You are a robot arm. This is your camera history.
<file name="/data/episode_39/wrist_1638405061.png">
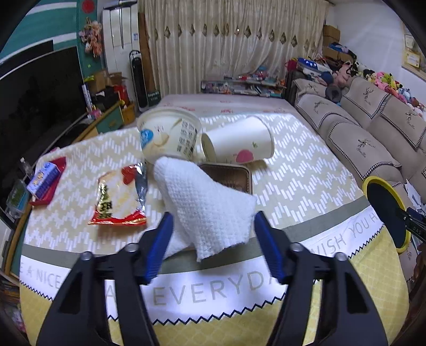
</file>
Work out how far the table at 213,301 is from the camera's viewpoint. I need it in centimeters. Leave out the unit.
11.4
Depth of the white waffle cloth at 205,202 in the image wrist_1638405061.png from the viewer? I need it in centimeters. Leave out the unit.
12.4
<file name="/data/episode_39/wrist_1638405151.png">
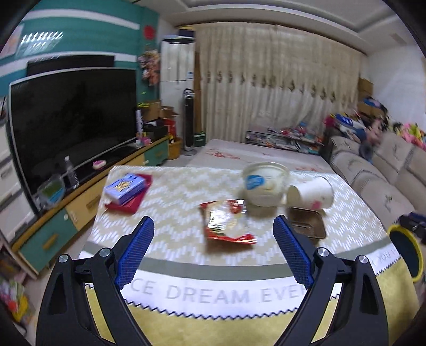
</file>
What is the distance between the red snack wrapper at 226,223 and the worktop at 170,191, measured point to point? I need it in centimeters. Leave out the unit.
14.1
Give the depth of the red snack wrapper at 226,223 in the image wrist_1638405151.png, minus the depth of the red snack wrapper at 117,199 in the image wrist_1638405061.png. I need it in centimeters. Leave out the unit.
6.5
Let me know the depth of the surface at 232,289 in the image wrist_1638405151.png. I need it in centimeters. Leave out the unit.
15.9
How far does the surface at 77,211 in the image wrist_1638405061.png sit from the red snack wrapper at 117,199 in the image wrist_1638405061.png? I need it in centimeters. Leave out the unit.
8.0
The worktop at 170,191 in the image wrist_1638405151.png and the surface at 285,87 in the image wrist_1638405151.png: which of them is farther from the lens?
surface at 285,87 in the image wrist_1638405151.png
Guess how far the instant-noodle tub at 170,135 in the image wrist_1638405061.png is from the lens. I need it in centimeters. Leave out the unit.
18.1
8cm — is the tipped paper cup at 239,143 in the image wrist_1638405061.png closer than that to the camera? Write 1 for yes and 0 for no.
0
